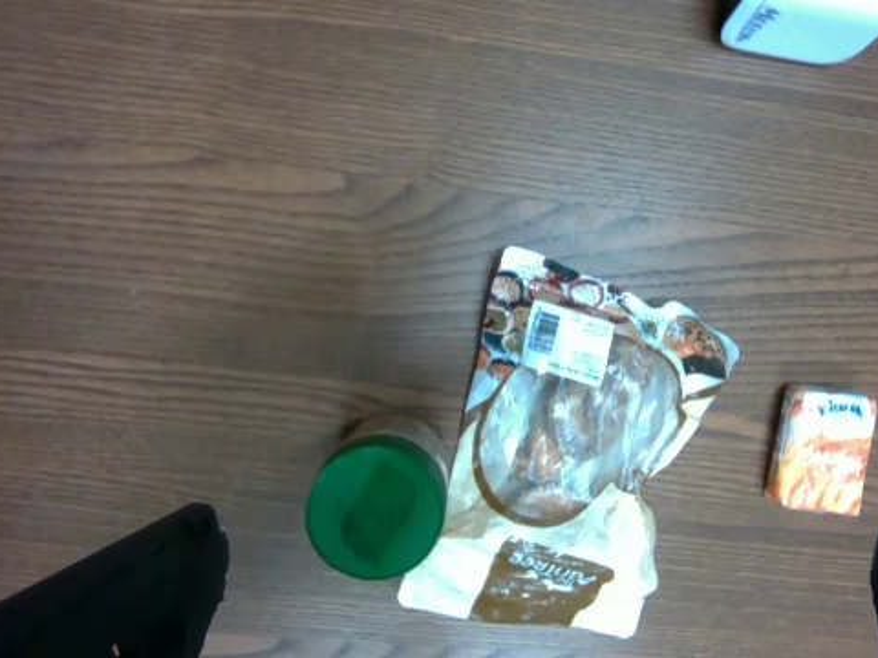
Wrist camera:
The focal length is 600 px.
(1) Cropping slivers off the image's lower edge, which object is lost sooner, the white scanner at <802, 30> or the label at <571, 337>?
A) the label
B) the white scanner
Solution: A)
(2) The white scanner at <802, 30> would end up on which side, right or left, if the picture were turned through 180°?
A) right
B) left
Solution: B)
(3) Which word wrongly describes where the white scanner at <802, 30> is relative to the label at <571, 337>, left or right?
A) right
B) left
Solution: B)
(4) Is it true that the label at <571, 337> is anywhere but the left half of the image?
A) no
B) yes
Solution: B)
